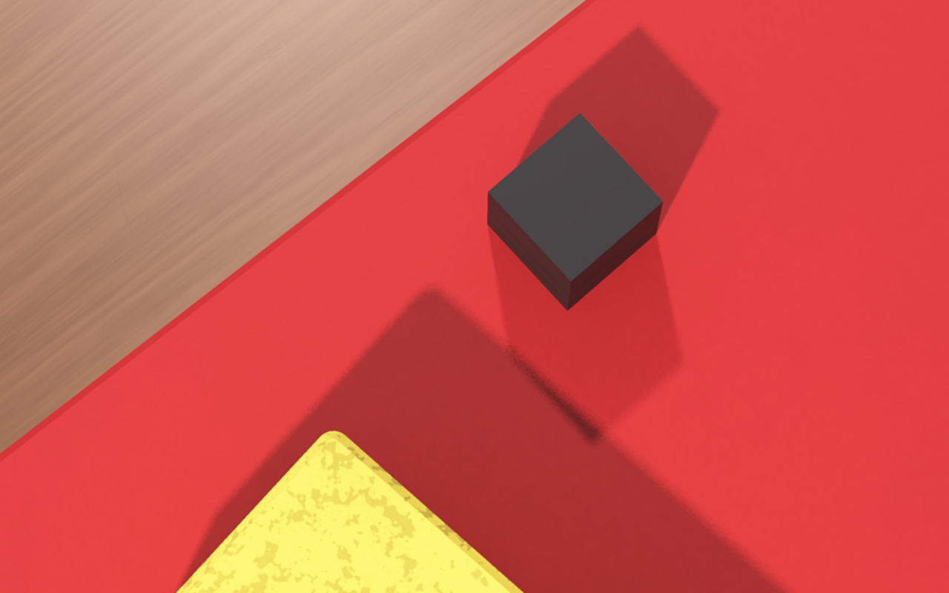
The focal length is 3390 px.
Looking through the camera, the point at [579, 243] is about 69.6 cm away.
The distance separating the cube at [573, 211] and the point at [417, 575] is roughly 8.5 cm.
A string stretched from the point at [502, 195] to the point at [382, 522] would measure 7.6 cm.
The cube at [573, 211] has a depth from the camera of 69.8 cm.
